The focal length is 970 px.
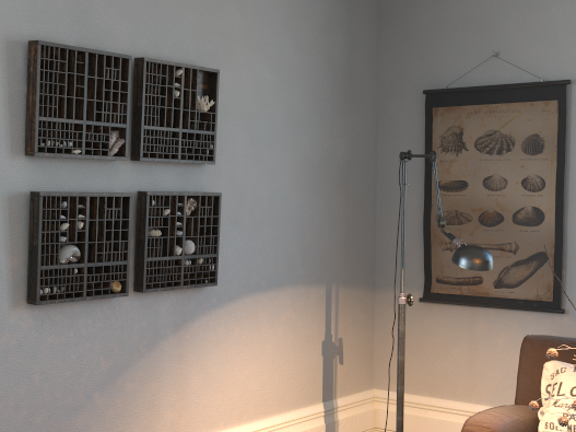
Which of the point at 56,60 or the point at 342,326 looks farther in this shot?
the point at 342,326

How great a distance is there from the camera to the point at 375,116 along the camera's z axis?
5451 mm

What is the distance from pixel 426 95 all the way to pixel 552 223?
964 mm

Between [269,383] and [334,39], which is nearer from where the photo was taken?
[269,383]

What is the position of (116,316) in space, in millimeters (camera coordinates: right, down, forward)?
(-695, 407, 3880)

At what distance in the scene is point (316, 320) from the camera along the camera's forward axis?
16.5 ft

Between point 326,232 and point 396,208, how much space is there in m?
0.53

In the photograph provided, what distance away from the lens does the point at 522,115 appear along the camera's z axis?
4.93m

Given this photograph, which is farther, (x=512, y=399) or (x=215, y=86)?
(x=512, y=399)

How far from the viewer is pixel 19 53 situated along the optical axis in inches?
137

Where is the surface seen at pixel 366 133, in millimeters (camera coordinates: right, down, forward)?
(430, -449, 5382)

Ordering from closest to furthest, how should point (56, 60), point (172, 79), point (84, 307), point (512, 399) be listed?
point (56, 60) → point (84, 307) → point (172, 79) → point (512, 399)

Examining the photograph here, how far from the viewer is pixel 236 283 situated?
450cm

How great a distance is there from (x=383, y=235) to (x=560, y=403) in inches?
66.8

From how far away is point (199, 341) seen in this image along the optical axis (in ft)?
14.1

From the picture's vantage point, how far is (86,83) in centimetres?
364

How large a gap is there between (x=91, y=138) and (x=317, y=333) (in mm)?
1863

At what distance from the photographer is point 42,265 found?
3503 mm

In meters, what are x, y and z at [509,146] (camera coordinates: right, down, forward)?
(1.11, -0.35, 4.97)

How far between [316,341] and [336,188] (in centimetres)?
81

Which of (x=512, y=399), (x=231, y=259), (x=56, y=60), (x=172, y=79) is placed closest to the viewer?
(x=56, y=60)

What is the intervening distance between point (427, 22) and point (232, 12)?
132cm

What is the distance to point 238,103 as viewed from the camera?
177 inches
